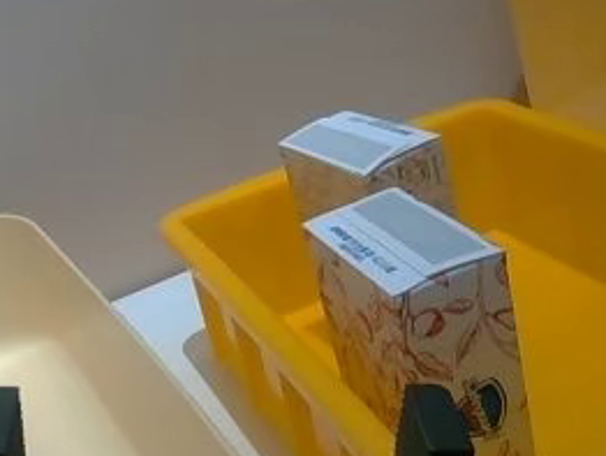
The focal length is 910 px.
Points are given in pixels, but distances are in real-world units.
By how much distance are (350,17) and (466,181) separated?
0.127 m

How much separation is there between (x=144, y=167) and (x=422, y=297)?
0.273m

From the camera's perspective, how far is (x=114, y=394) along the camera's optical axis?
365mm

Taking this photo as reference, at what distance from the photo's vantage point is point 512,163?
0.448 metres

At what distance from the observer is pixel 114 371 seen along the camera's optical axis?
0.351 metres

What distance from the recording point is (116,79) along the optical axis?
47.1cm

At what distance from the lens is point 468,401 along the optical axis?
0.272 m

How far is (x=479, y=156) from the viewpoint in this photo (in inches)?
18.12

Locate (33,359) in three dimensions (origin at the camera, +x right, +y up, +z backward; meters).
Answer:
(-0.135, -0.066, -0.444)

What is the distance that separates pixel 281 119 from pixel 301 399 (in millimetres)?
249

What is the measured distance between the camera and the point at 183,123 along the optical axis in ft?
1.631

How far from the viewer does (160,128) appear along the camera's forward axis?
491 millimetres

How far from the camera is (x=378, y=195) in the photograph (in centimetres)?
30.4

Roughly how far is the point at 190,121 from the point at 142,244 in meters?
0.074

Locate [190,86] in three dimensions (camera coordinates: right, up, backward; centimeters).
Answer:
(-6.1, 7.6, -49.2)

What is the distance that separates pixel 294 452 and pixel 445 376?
0.111 meters

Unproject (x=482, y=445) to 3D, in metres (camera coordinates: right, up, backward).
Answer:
(0.053, -0.065, -0.280)

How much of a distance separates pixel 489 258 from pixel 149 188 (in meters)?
0.278
